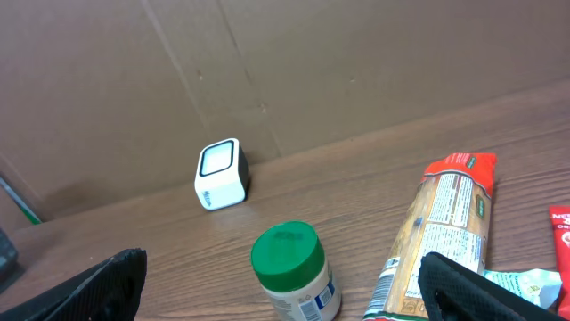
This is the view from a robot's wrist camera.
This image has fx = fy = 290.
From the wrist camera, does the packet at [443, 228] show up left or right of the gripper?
Right
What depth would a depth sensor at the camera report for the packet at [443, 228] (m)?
~0.258 m
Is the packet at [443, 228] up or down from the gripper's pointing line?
Down
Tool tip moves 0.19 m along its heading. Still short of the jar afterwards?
No
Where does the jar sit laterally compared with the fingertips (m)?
Right: 0.005 m
